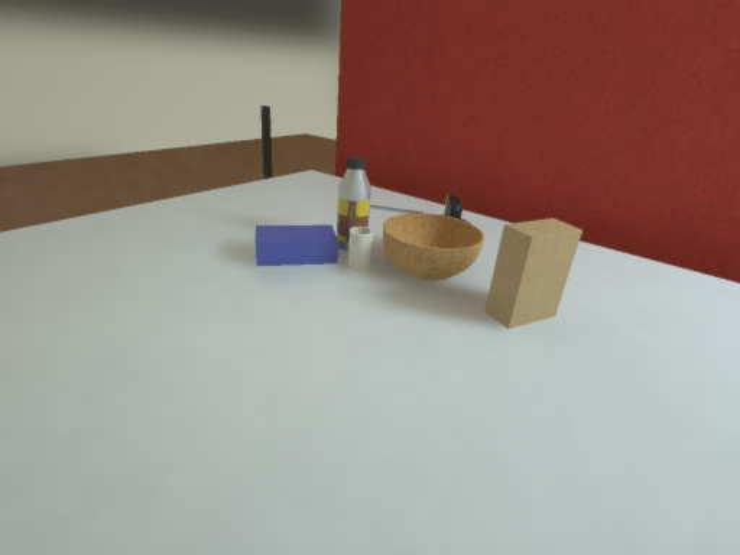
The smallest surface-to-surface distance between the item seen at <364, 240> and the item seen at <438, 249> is 1.5 centimetres.
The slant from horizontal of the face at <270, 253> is 90 degrees.
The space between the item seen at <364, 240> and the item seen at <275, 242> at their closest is 1.6 centimetres.
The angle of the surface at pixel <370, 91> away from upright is 0 degrees.
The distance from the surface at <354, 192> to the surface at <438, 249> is 17.0 centimetres.
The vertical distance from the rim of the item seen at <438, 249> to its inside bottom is 6.0 centimetres.
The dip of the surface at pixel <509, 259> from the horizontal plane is 90 degrees.
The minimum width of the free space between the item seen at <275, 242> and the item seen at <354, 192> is 0.9 centimetres.
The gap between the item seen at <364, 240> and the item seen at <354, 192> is 3.8 centimetres.
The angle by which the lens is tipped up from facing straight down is 63 degrees.
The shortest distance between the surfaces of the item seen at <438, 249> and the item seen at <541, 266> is 6.3 centimetres.
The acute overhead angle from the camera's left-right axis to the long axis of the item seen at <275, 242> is 13 degrees.
